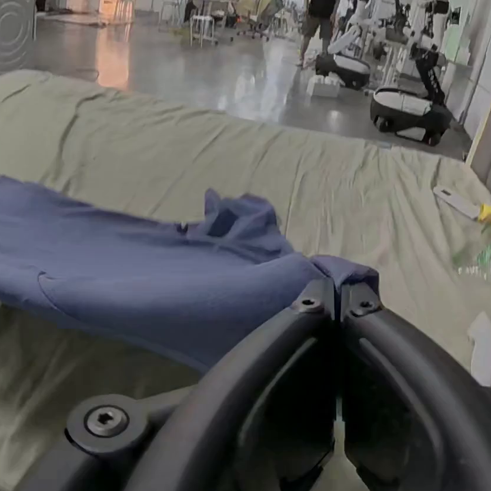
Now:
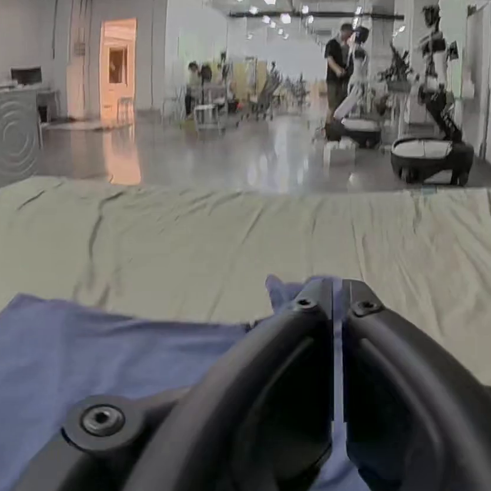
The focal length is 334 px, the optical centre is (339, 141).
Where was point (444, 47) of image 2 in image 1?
[446, 11]
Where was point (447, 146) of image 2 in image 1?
[426, 106]
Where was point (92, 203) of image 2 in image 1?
[70, 102]
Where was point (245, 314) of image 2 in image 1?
[181, 216]
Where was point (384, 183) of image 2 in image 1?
[358, 126]
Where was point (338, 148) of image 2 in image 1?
[323, 83]
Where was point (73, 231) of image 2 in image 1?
[50, 126]
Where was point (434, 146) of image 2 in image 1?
[413, 102]
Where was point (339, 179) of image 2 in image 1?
[318, 112]
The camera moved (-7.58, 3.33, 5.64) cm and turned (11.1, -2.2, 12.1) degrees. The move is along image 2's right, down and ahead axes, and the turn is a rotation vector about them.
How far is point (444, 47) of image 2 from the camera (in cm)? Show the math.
Match in image 1: (446, 11)
Lens distortion: too large to triangulate
Depth by eye ≈ 253.4 cm
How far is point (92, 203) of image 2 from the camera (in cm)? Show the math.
Match in image 1: (70, 102)
Lens distortion: too large to triangulate
Depth by eye ≈ 83.2 cm
